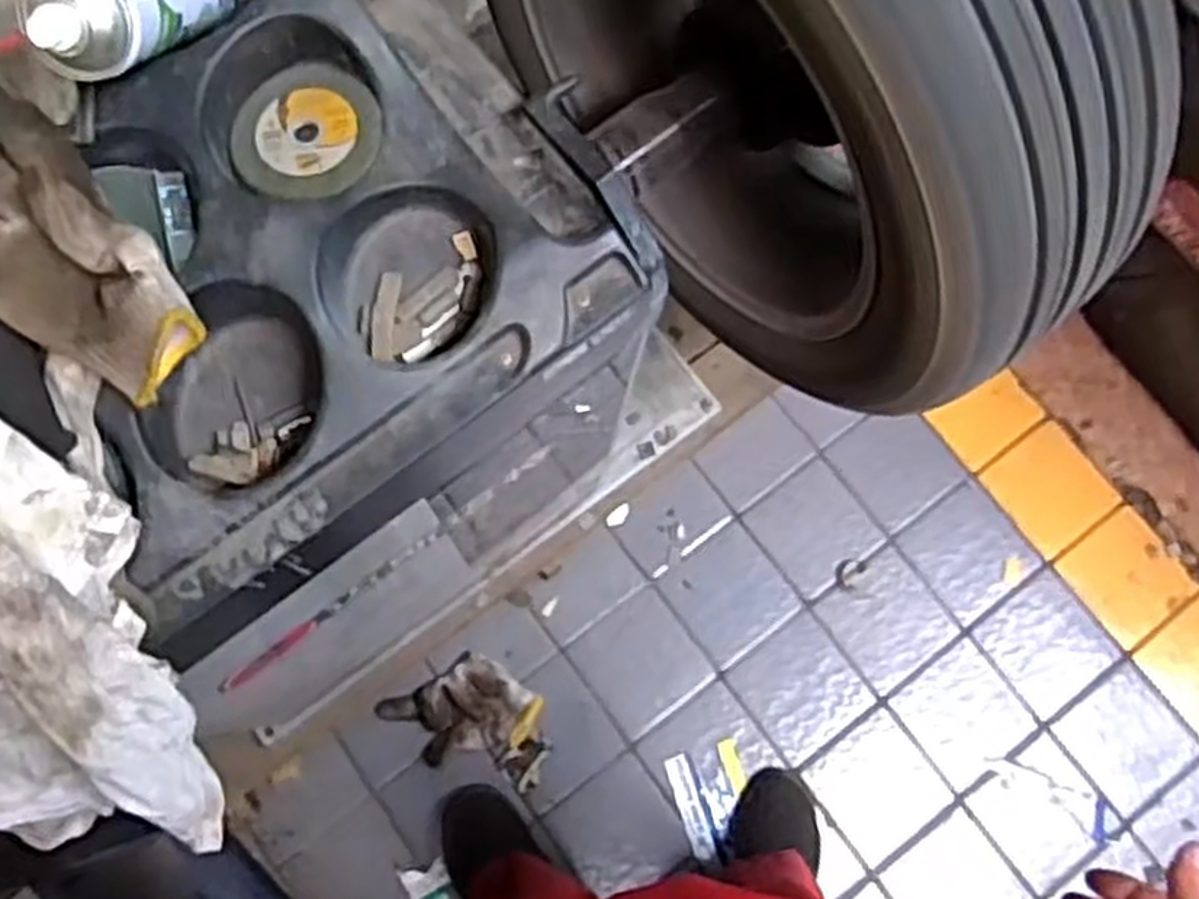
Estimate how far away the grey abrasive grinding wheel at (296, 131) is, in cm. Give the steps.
Edge pixels: (230, 131), (383, 131)
True size ≈ 9.7 cm
Apparent size = 383 - 230 = 153 px
Focal length ≈ 1060 px
Distance from the camera = focal length * true size / apparent size = 1060 * 9.7 / 153 = 67.2 cm
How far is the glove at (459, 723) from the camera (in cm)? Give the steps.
Edge pixels: (377, 703), (547, 752)
True size ≈ 23.5 cm
Apparent size = sqrt((547 - 377)^2 + (752 - 703)^2) = 177 px
Distance from the camera = focal length * true size / apparent size = 1060 * 23.5 / 177 = 140.7 cm
